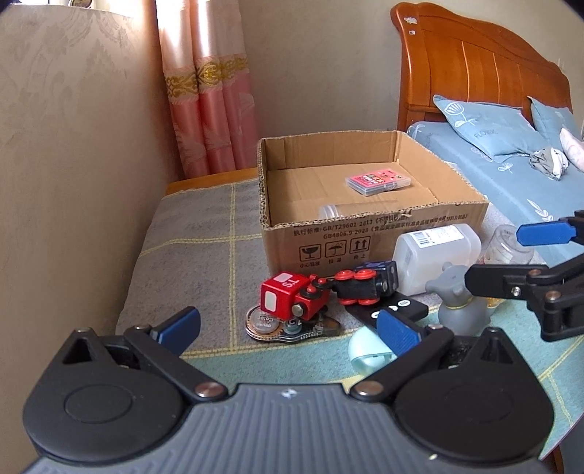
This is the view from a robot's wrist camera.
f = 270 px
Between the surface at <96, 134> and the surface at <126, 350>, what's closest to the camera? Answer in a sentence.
Between the surface at <96, 134> and the surface at <126, 350>, the one that comes first in depth is the surface at <126, 350>.

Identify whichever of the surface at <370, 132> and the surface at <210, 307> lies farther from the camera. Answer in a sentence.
Given the surface at <370, 132> and the surface at <210, 307>, the farther one from the lens is the surface at <370, 132>.

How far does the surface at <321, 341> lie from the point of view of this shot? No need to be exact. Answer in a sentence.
The z-distance from the camera to the surface at <321, 341> is 9 inches.

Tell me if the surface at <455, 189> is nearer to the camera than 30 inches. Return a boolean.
true

